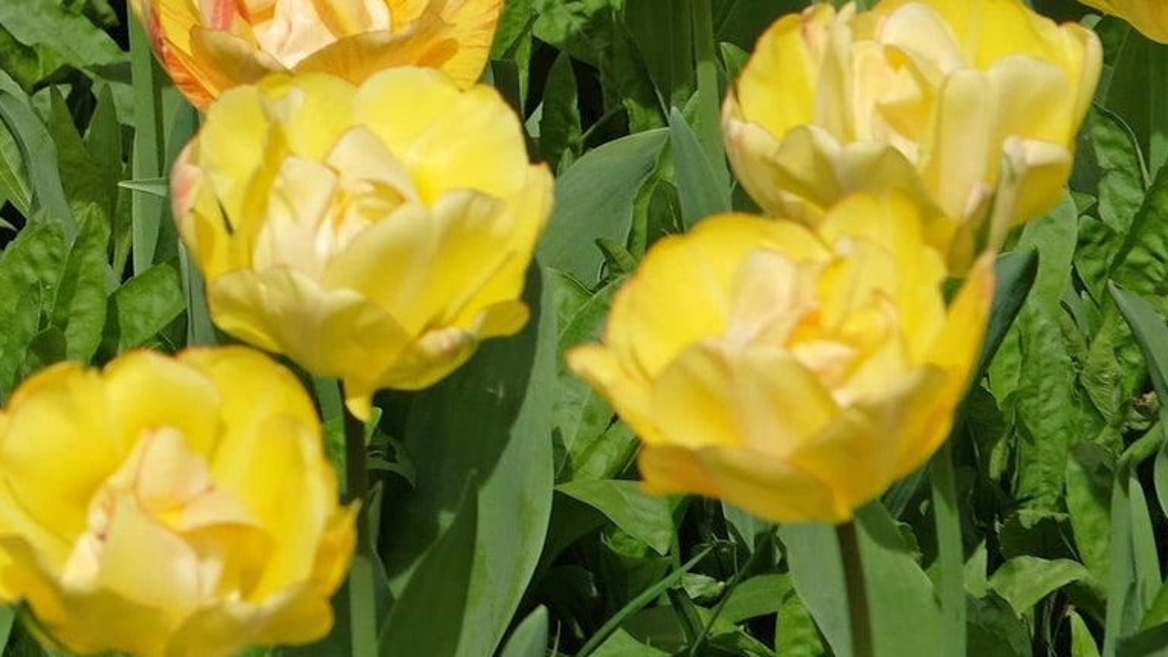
Side to side, the width of the yellow tulip at column 791, row 359 is about 3.4 inches.
The range from the camera to the yellow tulip at column 791, row 359 is 33.5 inches.
